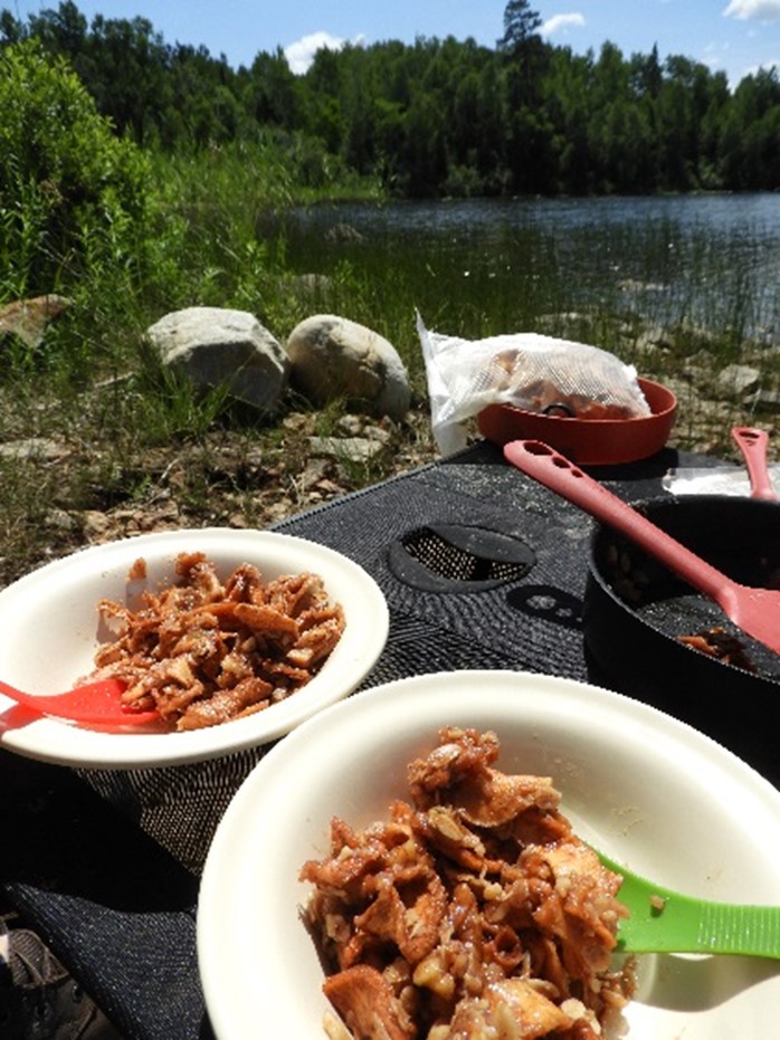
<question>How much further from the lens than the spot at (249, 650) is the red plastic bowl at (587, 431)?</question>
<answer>26.2 centimeters</answer>
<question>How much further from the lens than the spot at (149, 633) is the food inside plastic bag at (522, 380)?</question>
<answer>30.9 centimeters</answer>
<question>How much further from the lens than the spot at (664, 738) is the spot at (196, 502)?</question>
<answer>82.2 centimeters</answer>
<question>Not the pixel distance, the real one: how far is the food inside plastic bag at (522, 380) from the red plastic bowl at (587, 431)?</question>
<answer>9.5 centimeters</answer>
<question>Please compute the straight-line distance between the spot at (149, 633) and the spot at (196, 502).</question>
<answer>70.0 centimeters</answer>
